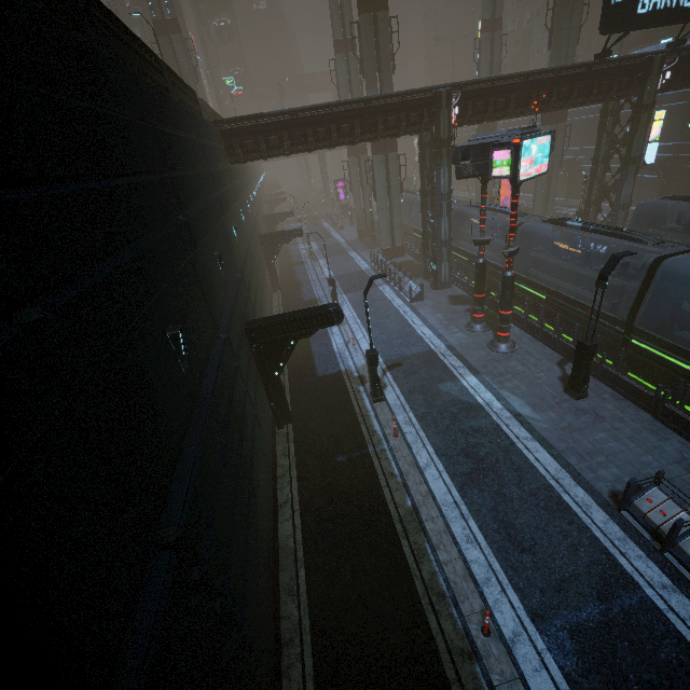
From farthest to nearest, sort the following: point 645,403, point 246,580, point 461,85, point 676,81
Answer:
1. point 676,81
2. point 461,85
3. point 645,403
4. point 246,580

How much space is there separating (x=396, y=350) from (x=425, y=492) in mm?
8957

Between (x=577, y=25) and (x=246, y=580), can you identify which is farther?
(x=577, y=25)

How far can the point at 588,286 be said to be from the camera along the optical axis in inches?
741

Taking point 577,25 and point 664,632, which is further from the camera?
point 577,25

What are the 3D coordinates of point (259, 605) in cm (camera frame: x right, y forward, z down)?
(-193, 776, 586)

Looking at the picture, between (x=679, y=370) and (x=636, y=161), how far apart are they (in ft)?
62.5

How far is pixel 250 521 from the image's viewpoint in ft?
25.6

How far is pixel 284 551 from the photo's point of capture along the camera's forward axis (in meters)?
10.1

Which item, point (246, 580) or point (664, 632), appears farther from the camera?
point (664, 632)

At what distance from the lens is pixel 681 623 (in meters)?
7.46

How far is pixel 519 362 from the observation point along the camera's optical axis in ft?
53.6

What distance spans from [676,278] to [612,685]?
13.3m

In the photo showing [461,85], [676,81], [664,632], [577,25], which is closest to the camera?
[664,632]

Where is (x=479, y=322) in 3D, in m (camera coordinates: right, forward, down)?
(7.57, 19.47, -1.25)

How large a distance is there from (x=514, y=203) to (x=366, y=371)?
9.93 metres

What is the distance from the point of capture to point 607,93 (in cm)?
2111

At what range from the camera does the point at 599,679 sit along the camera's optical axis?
6.91 meters

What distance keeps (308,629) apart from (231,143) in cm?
2098

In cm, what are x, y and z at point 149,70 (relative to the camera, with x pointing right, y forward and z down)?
(-538, 949, -755)

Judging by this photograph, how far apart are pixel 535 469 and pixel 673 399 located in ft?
19.9

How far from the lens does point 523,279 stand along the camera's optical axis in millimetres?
20047

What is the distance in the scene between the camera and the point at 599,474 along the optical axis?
10758mm
